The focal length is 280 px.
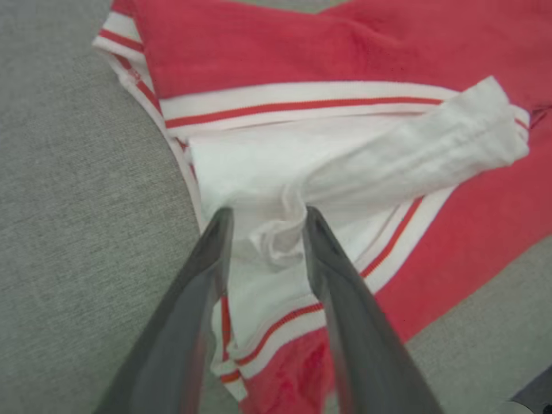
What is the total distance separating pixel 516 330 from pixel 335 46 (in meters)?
0.17

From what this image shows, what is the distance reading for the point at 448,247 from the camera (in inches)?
5.69

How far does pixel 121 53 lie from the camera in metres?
0.12

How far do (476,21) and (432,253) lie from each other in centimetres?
13.9

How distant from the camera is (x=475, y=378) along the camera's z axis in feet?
0.47

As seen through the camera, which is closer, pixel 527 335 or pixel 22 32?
pixel 22 32

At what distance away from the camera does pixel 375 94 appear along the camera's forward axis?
0.452 ft

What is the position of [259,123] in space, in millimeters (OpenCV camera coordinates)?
(-7, -38, 126)

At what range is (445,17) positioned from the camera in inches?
6.17

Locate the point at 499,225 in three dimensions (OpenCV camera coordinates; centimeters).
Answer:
(11.6, 0.9, 15.1)

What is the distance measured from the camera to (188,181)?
12.4 cm

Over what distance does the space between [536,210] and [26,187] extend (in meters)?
0.26

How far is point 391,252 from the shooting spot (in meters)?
0.14

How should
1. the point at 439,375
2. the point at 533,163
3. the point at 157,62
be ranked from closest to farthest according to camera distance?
the point at 157,62
the point at 439,375
the point at 533,163

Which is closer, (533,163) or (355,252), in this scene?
(355,252)

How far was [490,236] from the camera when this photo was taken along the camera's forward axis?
0.15 m

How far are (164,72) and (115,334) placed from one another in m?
0.12

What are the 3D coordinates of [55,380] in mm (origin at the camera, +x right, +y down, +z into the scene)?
(-89, 71, 106)

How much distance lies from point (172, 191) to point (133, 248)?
3.0 cm

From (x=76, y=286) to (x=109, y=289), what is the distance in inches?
0.54

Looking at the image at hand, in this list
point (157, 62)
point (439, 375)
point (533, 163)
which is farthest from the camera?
point (533, 163)

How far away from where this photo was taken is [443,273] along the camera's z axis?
14.4 cm
